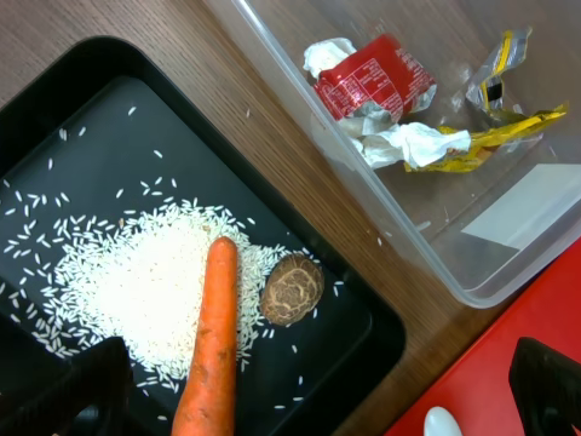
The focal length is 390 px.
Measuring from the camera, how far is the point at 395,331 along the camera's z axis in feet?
0.891

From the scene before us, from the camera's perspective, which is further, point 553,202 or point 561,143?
point 561,143

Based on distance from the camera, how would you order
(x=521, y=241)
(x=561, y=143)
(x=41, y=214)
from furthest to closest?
(x=561, y=143) → (x=41, y=214) → (x=521, y=241)

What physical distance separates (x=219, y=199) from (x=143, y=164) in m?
0.053

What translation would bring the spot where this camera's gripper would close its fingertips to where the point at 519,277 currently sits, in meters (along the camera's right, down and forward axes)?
(0.120, -0.001, 0.112)

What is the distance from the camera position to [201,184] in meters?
0.270

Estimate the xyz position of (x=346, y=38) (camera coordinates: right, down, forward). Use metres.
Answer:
(0.041, -0.129, 0.279)

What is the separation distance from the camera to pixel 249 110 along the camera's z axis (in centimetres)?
27.4

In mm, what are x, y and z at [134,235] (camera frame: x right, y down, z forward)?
(-101, 11, 266)

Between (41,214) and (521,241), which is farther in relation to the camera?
(41,214)

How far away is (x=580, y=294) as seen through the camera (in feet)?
1.045

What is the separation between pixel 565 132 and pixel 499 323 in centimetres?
16.5

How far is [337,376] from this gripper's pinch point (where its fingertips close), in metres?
0.211

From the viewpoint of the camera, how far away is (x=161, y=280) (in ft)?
0.880

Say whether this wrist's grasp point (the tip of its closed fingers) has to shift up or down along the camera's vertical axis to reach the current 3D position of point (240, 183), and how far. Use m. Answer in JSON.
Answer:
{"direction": "up", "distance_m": 0.058}

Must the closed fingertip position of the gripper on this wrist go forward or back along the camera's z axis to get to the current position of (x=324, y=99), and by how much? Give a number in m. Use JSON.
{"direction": "forward", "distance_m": 0.128}

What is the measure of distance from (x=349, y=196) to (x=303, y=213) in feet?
0.120

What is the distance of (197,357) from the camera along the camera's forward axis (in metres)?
0.252

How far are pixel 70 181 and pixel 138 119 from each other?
0.057 m

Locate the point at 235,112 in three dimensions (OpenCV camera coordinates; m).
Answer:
(-0.037, -0.072, 0.273)

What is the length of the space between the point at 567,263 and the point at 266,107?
0.921 ft

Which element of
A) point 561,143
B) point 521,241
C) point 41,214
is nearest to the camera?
point 521,241

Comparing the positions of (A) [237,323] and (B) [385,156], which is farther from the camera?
(A) [237,323]

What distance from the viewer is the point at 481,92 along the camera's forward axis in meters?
0.272

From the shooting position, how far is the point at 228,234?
27.3 centimetres

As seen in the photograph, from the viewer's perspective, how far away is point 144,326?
268 millimetres

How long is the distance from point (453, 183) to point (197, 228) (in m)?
0.194
